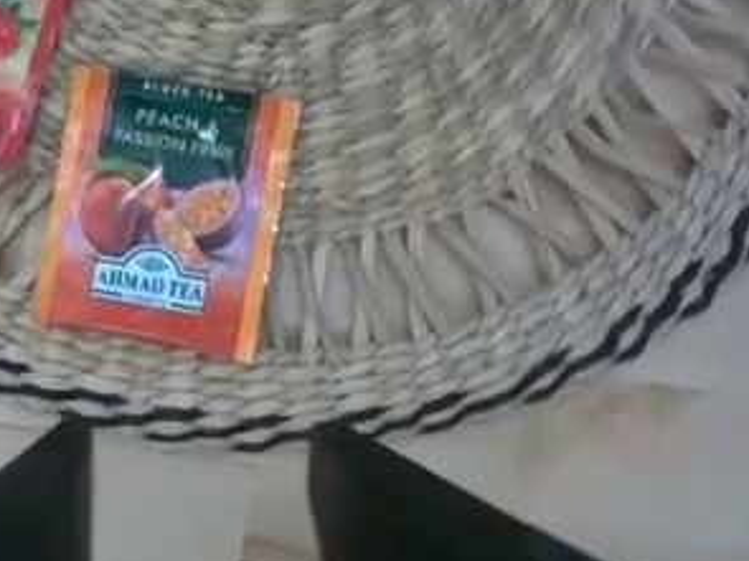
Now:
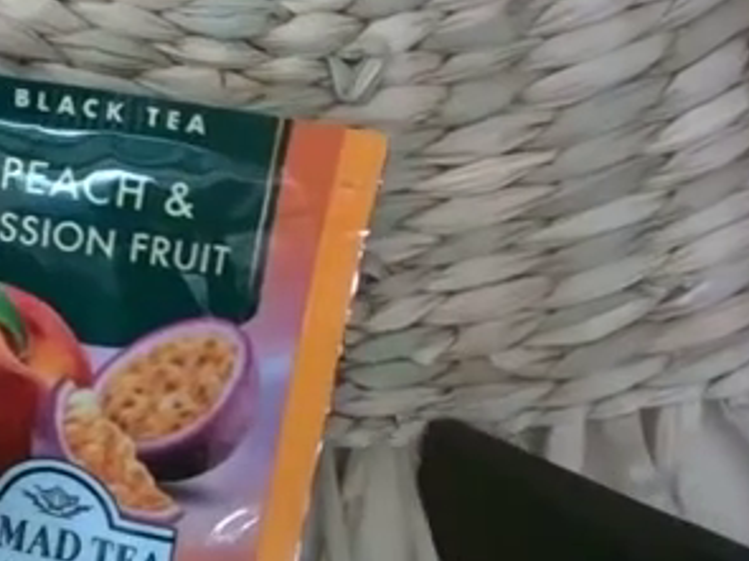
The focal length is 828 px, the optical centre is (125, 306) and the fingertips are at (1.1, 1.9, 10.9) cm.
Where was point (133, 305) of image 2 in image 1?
[192, 172]
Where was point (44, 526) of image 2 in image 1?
[146, 276]
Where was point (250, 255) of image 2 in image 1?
[242, 152]
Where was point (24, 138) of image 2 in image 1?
[147, 101]
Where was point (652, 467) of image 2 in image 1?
[406, 256]
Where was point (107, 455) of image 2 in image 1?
[178, 239]
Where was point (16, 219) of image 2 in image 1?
[142, 135]
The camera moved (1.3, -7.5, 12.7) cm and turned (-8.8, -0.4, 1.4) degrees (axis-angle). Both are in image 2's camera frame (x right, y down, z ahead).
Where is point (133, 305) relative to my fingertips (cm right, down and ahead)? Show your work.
Same point in image 1: (192, 172)
Lens distortion: small
Corrected for the turn = (192, 172) rotated by (8.8, 0.4, -1.4) degrees = (195, 35)
Disparity in y = 35 − 305 = -270 px
Pixels from centre = 35 − 306 = -271 px
Depth = (focal length × move down − pixels from centre × move ahead) ÷ disparity = (828 × (-7.5) − (-271) × 12.7) ÷ (-270) = (-6210 − (-3441.7)) ÷ (-270) = -2768.3 ÷ (-270) = 10.3 cm
Right of the camera = (x − centre x) × depth ÷ focal length = (133 − 125) × 10.3 ÷ 828 = 0.1 cm
Down from the camera = (y − centre y) × depth ÷ focal length = (305 − 306) × 10.3 ÷ 828 = 0.0 cm
From the fingertips = (right, down, depth) − fingertips = (0.1, 0.0, 10.3) − (1.1, 1.9, 10.9) = (-1.0, -1.9, -0.6) cm
If I closed now, would that point be between the fingertips? no
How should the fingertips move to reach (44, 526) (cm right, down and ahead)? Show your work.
Same point in image 1: (146, 276)
Lens distortion: small
Corrected for the turn = (146, 276) rotated by (8.8, 0.4, -1.4) degrees = (150, 146)
Disparity in y = 146 − 526 = -380 px
Pixels from centre = 146 − 306 = -160 px
Depth = (focal length × move down − pixels from centre × move ahead) ÷ disparity = (828 × (-7.5) − (-160) × 12.7) ÷ (-380) = (-6210 − (-2032)) ÷ (-380) = -4178 ÷ (-380) = 11.0 cm
Right of the camera = (x − centre x) × depth ÷ focal length = (44 − 125) × 11.0 ÷ 828 = -1.1 cm
Down from the camera = (y − centre y) × depth ÷ focal length = (526 − 306) × 11.0 ÷ 828 = 2.9 cm
From the fingertips = (right, down, depth) − fingertips = (-1.1, 2.9, 11.0) − (1.1, 1.9, 10.9) = (-2.2, 1.0, 0.1) cm
If I closed now, would that point be between the fingertips? maybe
